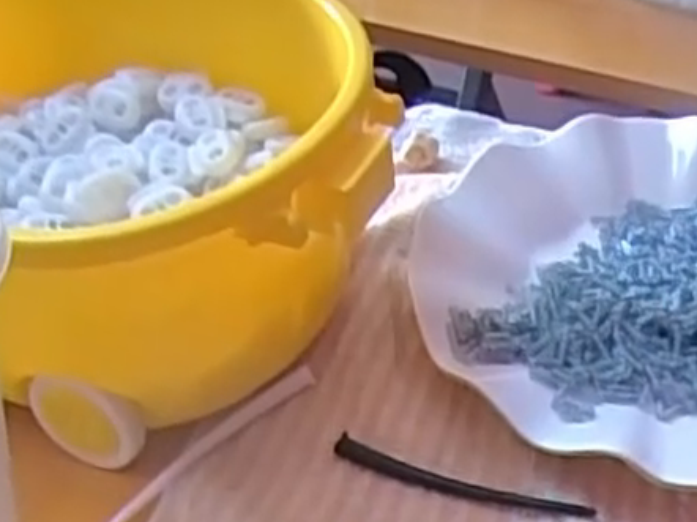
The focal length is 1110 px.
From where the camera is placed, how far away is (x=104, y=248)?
304mm

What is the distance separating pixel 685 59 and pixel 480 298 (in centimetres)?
24.2

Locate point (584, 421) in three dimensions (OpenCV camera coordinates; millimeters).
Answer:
(76, 52, 354)

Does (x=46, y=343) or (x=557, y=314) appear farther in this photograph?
(x=557, y=314)

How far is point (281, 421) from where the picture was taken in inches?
15.10

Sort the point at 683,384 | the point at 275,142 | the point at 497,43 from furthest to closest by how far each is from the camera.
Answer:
the point at 497,43 → the point at 275,142 → the point at 683,384

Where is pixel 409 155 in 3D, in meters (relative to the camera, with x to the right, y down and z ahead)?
(0.026, -0.046, 0.483)

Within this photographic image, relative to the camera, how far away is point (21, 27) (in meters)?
0.47

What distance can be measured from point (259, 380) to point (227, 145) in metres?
0.09

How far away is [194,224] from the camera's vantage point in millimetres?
310

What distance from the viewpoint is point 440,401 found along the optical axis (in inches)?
15.09

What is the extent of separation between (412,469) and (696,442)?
0.298 ft

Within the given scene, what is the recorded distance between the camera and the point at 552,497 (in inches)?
13.57

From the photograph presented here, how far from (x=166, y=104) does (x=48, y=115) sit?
0.05 metres

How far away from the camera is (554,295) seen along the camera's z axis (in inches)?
15.99

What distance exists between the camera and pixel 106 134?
433mm

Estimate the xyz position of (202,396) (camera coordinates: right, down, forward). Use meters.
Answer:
(-0.047, 0.043, 0.362)

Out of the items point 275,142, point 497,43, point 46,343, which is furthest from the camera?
point 497,43

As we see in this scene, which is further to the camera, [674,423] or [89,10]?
[89,10]

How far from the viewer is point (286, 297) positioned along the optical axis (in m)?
0.35

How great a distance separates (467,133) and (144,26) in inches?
5.87

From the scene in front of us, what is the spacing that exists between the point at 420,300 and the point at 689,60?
267 millimetres

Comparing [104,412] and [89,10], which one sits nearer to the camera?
[104,412]
